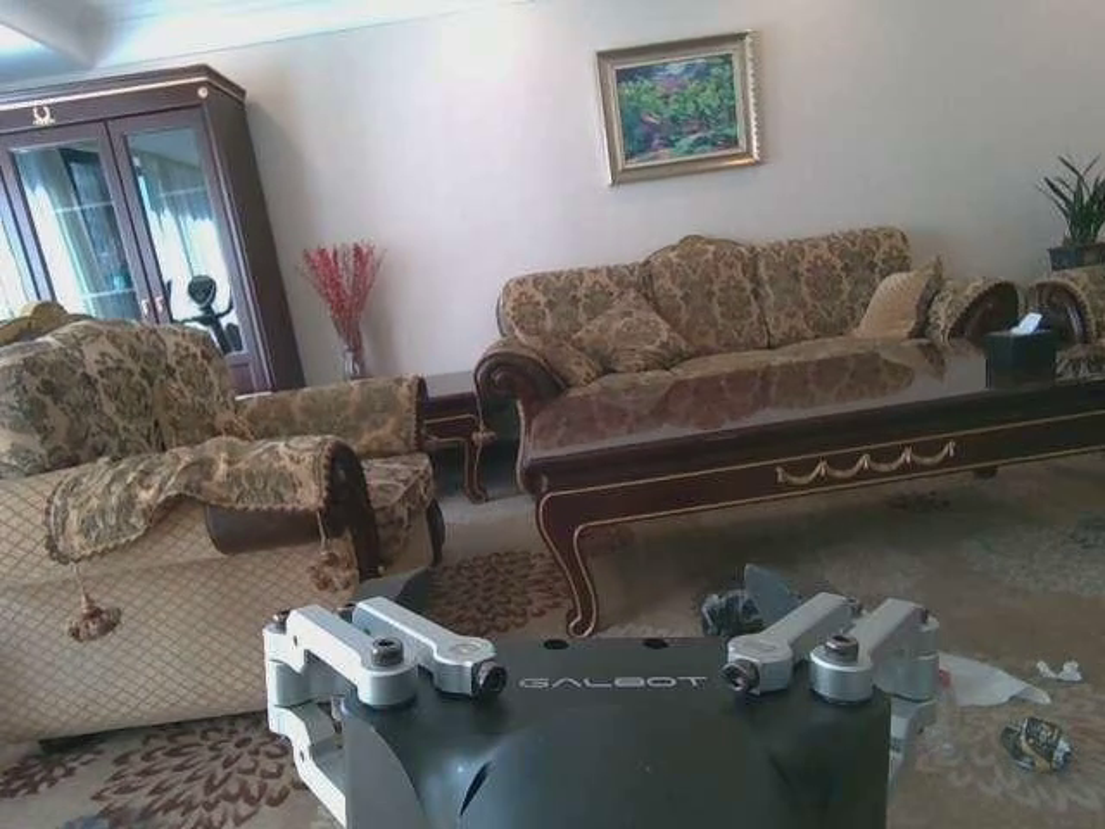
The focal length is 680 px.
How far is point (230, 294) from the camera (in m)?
3.25
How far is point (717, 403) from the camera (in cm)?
196.7
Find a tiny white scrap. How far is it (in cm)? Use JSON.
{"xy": [1057, 670], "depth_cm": 138.9}
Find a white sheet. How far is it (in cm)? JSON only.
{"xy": [990, 681], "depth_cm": 137.2}
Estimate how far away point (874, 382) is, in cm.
194.2
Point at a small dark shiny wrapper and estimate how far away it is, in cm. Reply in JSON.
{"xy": [1035, 741], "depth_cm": 117.0}
